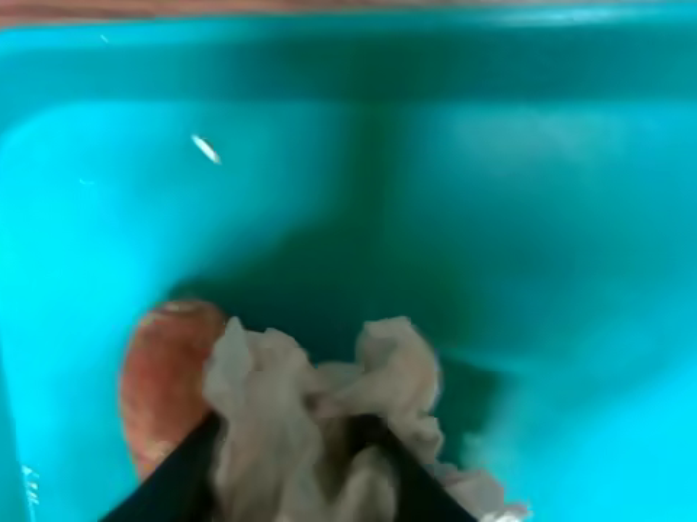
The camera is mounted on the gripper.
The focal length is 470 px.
In 'from the camera, the orange carrot at pixel (x=167, y=380) is on the ___ of the crumpled white paper wad at pixel (x=324, y=399)', which option is correct, right or left?
=> left
A vertical partition drawn in the image halfway between the orange carrot at pixel (x=167, y=380) and the crumpled white paper wad at pixel (x=324, y=399) splits the picture in two. Which part holds the crumpled white paper wad at pixel (x=324, y=399): left or right?
=> right
